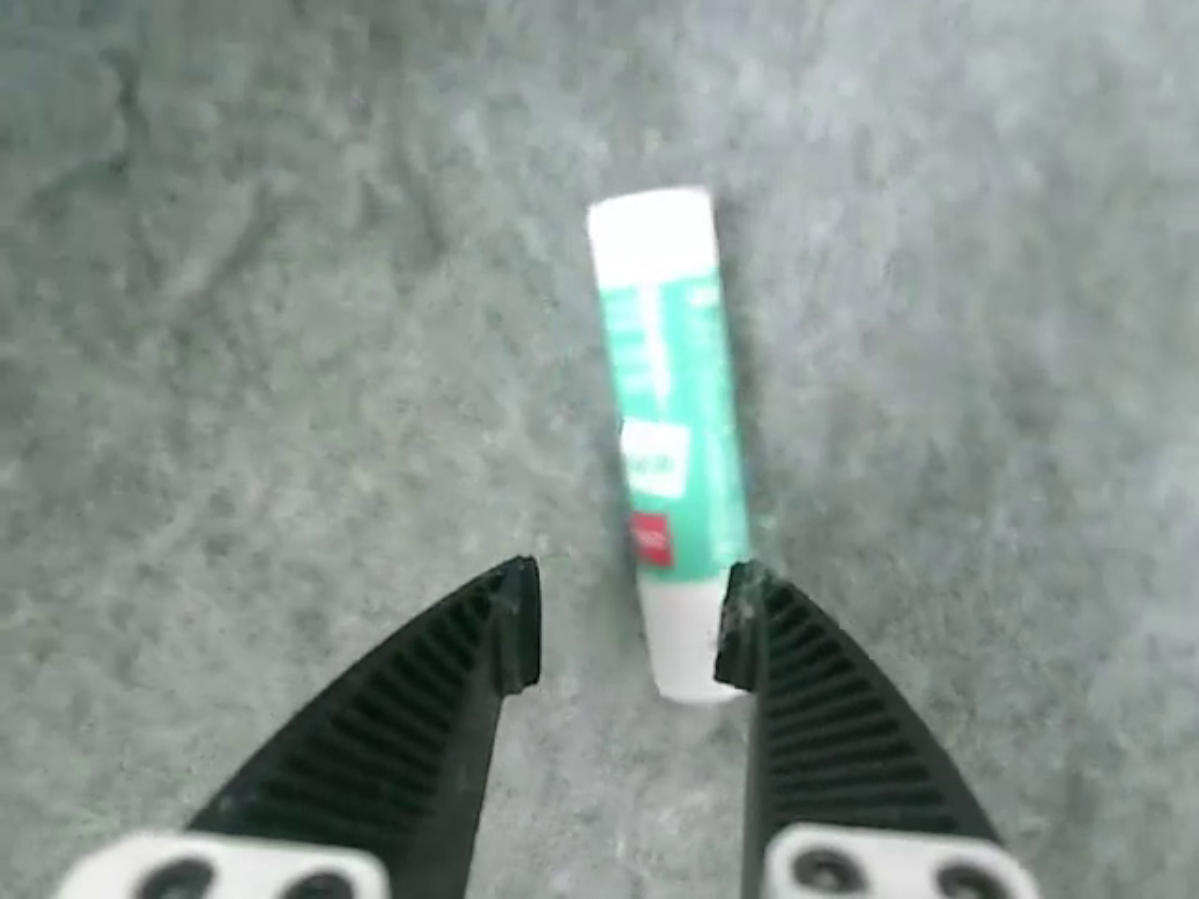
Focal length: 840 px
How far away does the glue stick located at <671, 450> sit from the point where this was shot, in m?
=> It's roughly 0.137 m from the lens.
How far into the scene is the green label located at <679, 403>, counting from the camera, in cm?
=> Roughly 13.6 cm.
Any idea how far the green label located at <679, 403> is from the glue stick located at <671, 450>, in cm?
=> roughly 0.8 cm
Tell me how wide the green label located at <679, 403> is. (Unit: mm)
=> That'd be about 19 mm.
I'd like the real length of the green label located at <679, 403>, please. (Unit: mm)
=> Maybe 49 mm.
